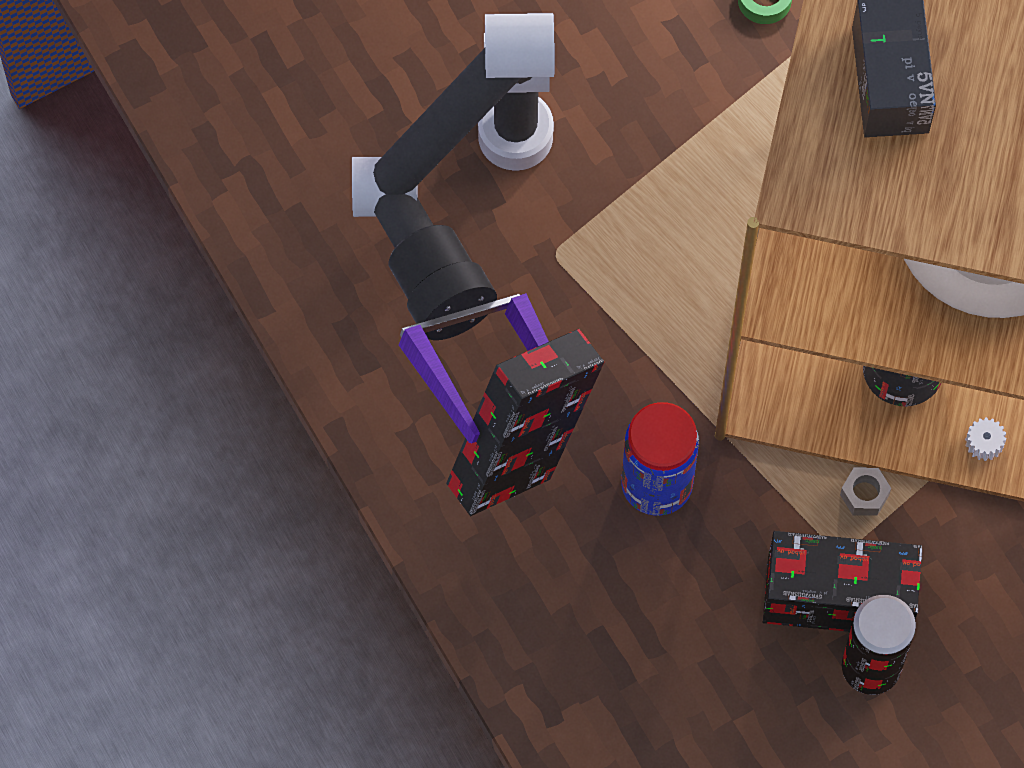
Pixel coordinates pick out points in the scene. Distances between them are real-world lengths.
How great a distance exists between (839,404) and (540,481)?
291 mm

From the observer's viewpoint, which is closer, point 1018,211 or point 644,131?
point 1018,211

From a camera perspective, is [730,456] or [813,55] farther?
[730,456]

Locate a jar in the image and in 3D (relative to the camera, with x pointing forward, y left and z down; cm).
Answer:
(659, 459), at (346.9, -12.8, 6.6)

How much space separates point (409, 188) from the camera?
354.4cm

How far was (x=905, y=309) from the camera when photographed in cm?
339.0

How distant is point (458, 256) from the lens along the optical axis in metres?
3.512

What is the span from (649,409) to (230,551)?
2.937 ft

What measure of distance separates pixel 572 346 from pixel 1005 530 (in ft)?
1.514

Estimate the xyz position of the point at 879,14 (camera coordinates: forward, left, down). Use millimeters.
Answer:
(3156, -290, -292)

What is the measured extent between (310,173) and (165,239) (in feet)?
2.318

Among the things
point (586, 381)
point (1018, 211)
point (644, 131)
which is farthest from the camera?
point (644, 131)

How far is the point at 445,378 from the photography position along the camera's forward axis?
11.348ft

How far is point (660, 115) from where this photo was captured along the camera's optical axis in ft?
12.238

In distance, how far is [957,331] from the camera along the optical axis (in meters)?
3.383

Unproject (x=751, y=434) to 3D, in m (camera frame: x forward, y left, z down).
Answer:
(3.610, -0.217, 0.046)

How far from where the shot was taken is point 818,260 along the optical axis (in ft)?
11.173

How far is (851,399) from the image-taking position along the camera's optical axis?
3.622 m
